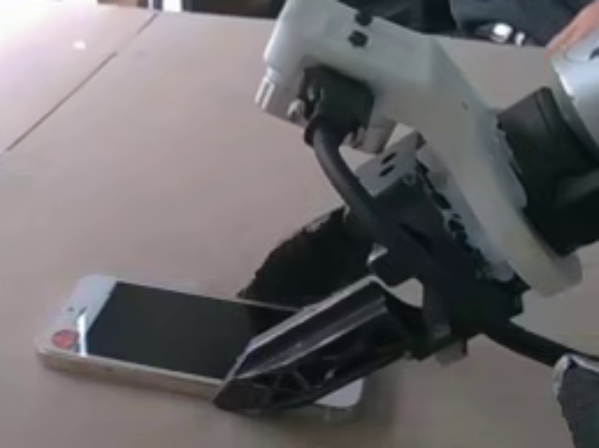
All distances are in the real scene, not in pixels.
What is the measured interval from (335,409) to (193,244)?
11.7cm

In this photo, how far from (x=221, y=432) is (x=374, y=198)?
0.289ft

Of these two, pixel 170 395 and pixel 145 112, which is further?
pixel 145 112

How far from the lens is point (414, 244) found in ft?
0.85

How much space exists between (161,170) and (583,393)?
1.200 ft

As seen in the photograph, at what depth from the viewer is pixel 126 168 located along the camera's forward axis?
0.45m

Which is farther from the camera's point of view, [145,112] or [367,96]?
[145,112]

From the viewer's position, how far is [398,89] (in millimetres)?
252

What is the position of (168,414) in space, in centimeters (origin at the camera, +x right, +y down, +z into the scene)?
(-4.3, 6.2, 29.5)

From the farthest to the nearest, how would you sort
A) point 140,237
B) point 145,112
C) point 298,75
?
point 145,112, point 140,237, point 298,75

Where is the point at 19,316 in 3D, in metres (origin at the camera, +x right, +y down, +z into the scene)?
(-0.104, 0.034, 0.333)

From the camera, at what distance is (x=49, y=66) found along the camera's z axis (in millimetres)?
576

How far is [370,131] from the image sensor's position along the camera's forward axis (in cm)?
26.2

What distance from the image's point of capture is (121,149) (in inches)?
18.53

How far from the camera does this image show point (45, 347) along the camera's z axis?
31.5cm

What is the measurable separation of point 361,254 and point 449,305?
66 millimetres

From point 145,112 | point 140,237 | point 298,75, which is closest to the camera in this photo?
point 298,75

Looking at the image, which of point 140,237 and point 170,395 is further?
point 140,237

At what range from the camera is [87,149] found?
468 mm

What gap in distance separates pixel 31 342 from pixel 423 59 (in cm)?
16.7

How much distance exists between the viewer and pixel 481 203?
0.834ft

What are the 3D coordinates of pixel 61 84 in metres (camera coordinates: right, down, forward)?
(-0.142, -0.084, 0.549)
